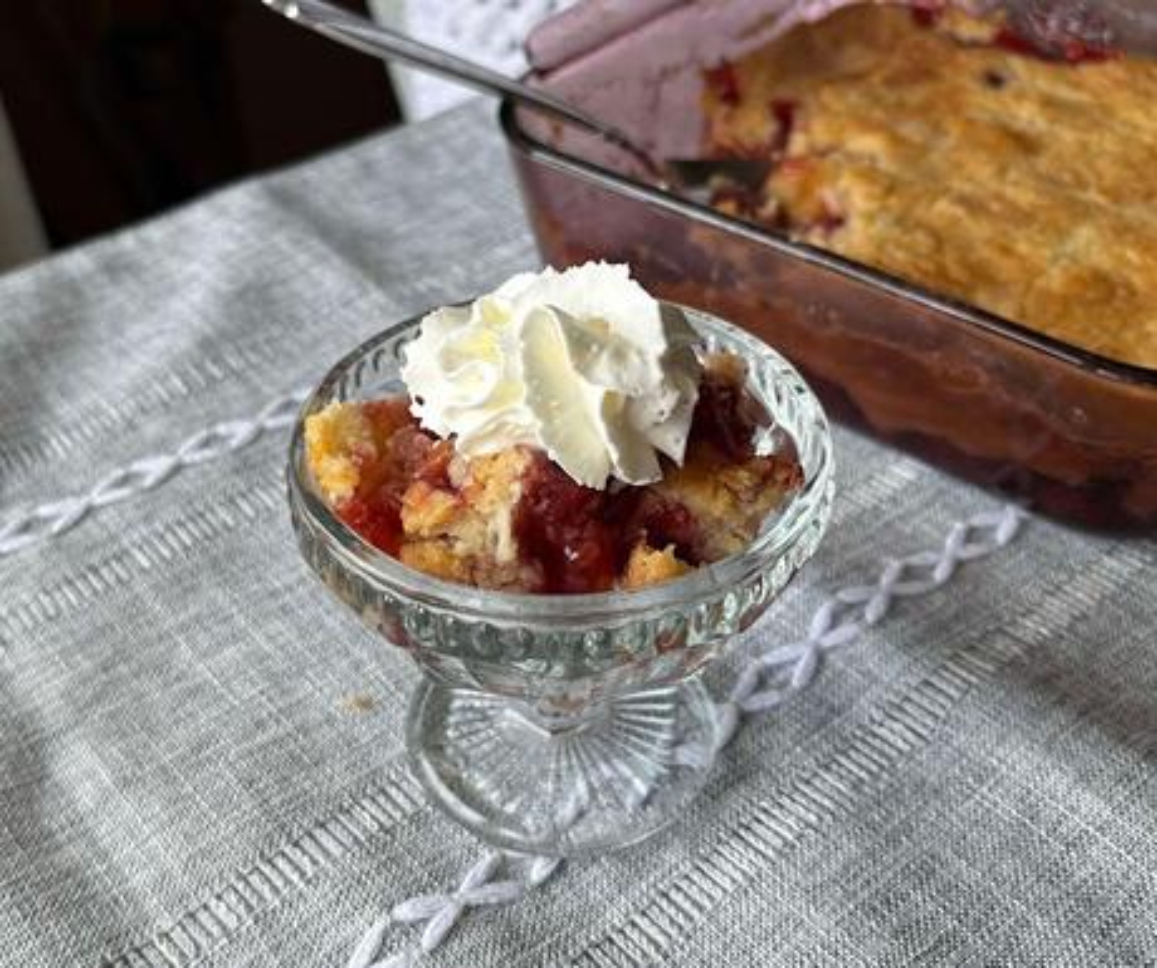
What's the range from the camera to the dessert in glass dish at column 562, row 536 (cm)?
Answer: 42.7 centimetres.
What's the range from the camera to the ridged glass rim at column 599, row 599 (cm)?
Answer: 41.5 centimetres.
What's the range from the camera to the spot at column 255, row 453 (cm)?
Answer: 56.5 centimetres.
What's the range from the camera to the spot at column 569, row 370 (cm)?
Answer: 43.0 centimetres.
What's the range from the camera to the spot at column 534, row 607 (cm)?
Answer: 41.4 centimetres.
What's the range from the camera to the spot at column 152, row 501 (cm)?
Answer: 54.9 centimetres.
